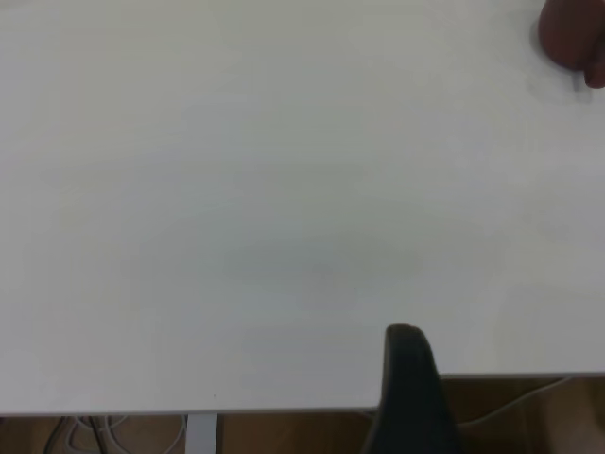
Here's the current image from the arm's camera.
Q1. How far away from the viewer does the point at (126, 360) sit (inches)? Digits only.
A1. 18.3

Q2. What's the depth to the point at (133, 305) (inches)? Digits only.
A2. 19.0

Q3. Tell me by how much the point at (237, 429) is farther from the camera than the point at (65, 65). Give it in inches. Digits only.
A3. 25.1

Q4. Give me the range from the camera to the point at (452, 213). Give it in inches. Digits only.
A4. 20.2

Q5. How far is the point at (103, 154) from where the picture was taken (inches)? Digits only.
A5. 21.4

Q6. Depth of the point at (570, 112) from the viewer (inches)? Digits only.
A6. 21.8

